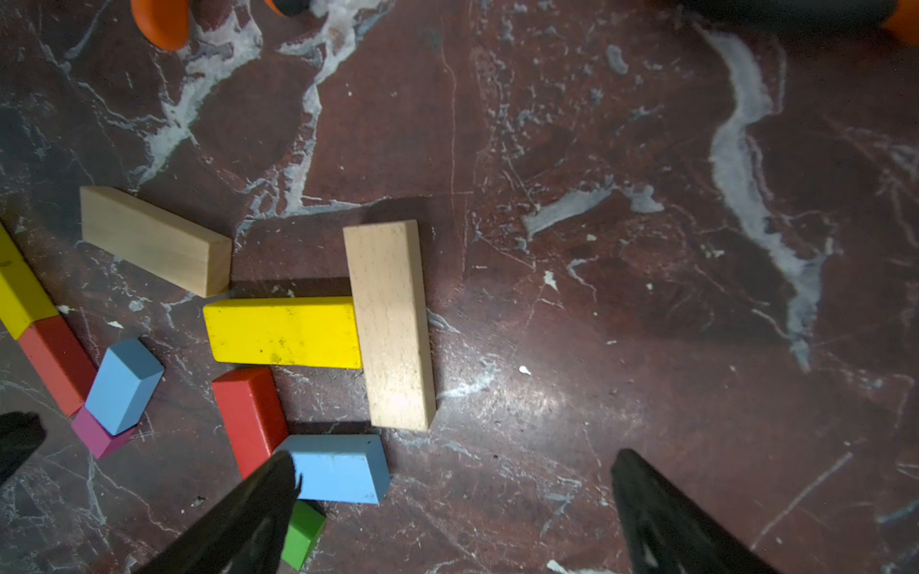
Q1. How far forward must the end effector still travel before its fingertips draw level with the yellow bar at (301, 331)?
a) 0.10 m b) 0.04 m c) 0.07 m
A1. c

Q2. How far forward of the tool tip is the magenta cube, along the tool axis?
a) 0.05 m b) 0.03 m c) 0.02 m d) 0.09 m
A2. d

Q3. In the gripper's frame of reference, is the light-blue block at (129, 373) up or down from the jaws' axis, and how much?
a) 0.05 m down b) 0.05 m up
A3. a

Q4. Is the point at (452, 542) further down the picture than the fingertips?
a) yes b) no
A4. a

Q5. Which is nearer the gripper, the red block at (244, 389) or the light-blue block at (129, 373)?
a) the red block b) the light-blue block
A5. a

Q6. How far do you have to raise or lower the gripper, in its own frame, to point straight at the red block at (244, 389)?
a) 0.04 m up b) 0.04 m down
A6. b

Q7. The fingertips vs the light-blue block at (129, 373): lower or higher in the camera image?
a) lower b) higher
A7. a

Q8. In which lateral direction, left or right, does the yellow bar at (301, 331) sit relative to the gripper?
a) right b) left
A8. b

